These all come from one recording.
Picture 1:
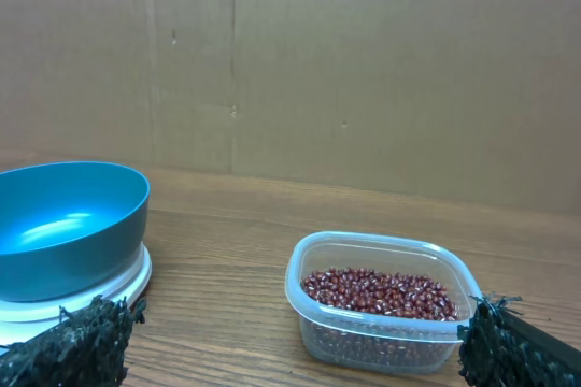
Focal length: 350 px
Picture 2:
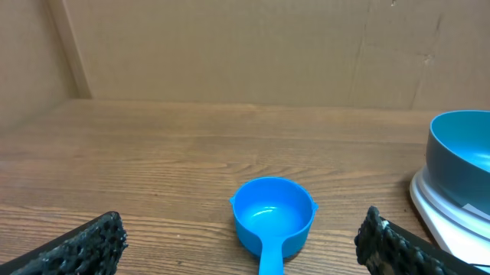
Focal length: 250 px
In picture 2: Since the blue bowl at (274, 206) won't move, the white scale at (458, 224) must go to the left in the image to meet it.
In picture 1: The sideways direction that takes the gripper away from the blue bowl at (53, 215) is right.
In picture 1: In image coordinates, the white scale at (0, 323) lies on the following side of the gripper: left.
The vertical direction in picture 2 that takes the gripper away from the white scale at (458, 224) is up.
